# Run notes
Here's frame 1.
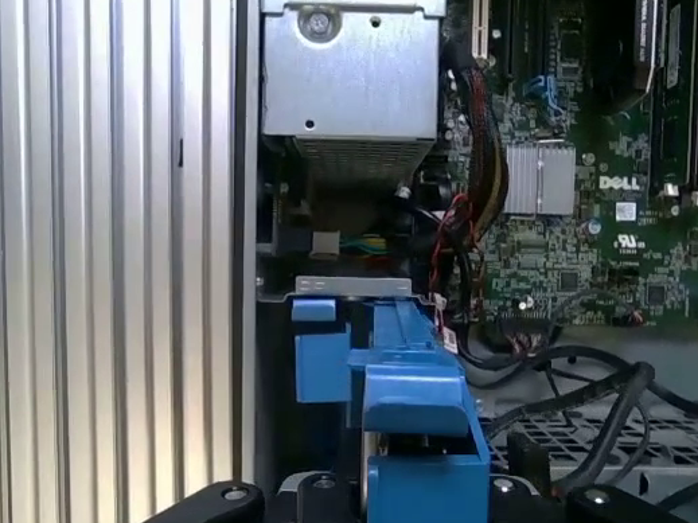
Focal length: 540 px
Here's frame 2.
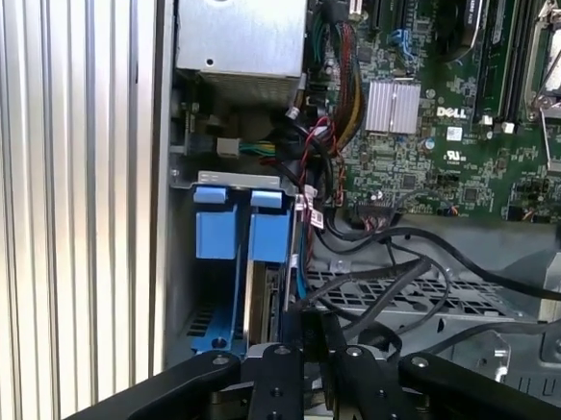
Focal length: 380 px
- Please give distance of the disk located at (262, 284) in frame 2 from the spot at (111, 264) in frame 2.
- About 0.221 meters
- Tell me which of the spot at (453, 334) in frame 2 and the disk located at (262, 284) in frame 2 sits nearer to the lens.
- The disk located at (262, 284) in frame 2
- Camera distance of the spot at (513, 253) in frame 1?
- About 0.337 meters
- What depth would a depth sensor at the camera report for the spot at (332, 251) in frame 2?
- About 0.355 meters
